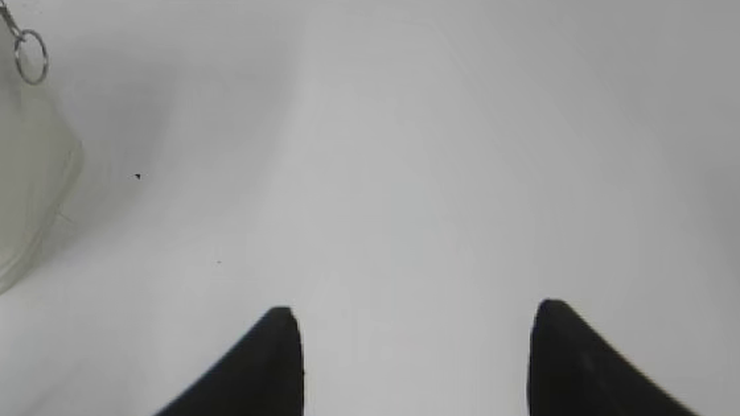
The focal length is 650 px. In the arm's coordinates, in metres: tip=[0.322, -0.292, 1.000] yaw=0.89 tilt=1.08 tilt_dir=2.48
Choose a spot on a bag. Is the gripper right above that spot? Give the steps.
Bag: at (33, 180)
Going straight down, the gripper lands: below the image
Offset right in the image ≈ -0.213 m
Offset up in the image ≈ 0.189 m
Image right, in the arm's axes = (cos(yaw), sin(yaw)) = (cos(0.89), sin(0.89)) = (0.629, 0.777)
Image up, in the arm's axes = (-sin(yaw), cos(yaw)) = (-0.777, 0.629)
Move = offset right × image right + offset up × image up = -0.213 × (0.629, 0.777) + 0.189 × (-0.777, 0.629) = (-0.281, -0.047) m
Target = tip + move = (0.322, -0.292) + (-0.281, -0.047) = (0.041, -0.339) m
Distance to move = √((-0.281)² + (-0.047)²) = 0.285 m
Lined up (within 0.02 m)? 0.285 ≥ 0.02, so no
